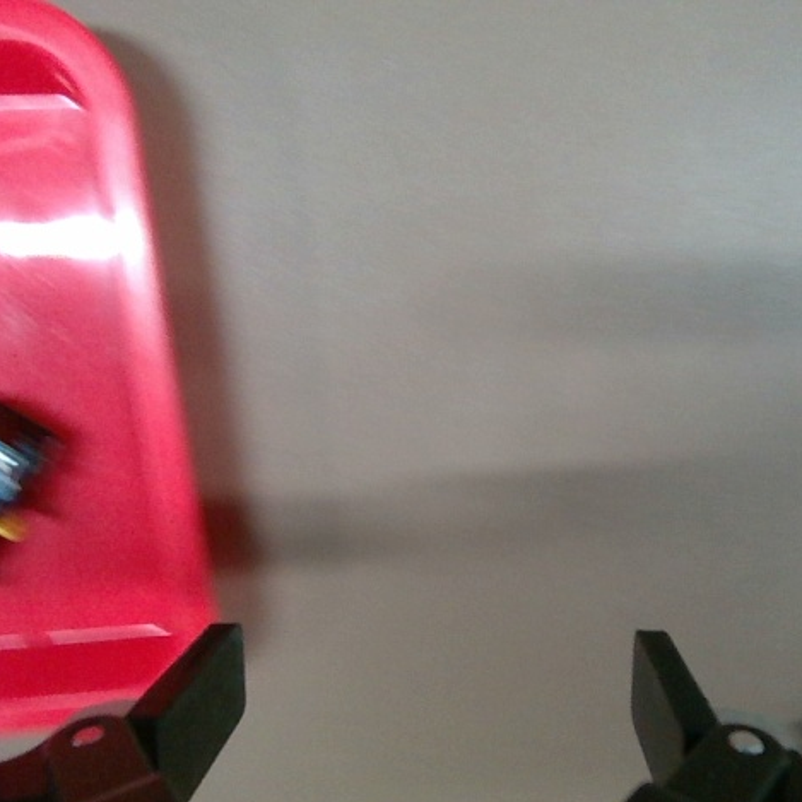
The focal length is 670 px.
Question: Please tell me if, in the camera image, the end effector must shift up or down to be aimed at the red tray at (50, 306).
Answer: up

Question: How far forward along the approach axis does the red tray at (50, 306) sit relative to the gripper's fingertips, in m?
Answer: 0.097 metres

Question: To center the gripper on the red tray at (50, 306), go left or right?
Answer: left

